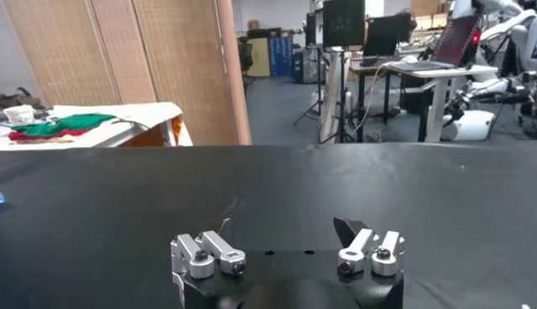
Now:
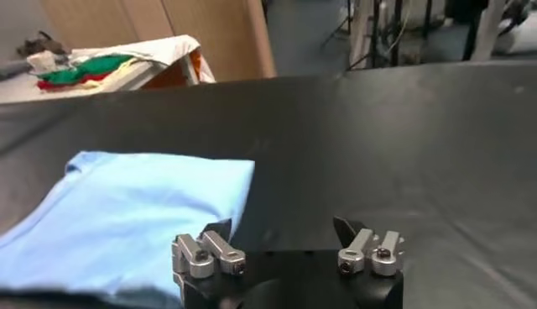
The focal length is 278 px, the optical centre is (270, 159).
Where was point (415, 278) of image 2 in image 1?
out of view
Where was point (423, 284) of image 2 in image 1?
out of view
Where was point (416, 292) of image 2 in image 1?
out of view
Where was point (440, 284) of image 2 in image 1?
out of view
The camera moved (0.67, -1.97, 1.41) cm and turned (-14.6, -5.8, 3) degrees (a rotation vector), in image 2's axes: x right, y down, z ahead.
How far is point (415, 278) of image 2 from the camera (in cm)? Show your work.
Same point in image 1: out of view, so can't triangulate
Estimated depth ≈ 23.7 cm
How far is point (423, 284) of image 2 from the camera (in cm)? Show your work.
Same point in image 1: out of view, so can't triangulate
Estimated depth ≈ 23.2 cm
